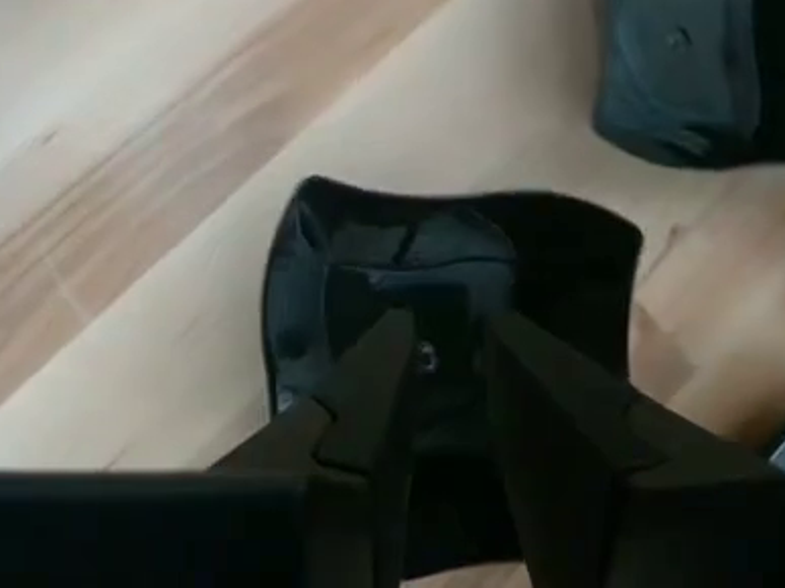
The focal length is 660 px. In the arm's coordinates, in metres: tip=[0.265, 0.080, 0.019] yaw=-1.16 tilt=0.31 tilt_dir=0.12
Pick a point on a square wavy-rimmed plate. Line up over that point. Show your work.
Square wavy-rimmed plate: at (439, 297)
Where the gripper would land: (430, 313)
Offset right in the image ≈ 0.002 m
Offset up in the image ≈ 0.004 m
Image right, in the arm's axes = (cos(yaw), sin(yaw)) = (cos(-1.16), sin(-1.16)) = (0.399, -0.917)
Image up, in the arm's axes = (-sin(yaw), cos(yaw)) = (0.917, 0.399)
Move = offset right × image right + offset up × image up = 0.002 × (0.399, -0.917) + 0.004 × (0.917, 0.399) = (0.004, 0.000) m
Target = tip + move = (0.265, 0.080) + (0.004, 0.000) = (0.269, 0.080) m
Length of the move = √(0.004² + 0.000²) = 0.004 m
Already lined up (within 0.02 m)? 0.004 < 0.02, so yes
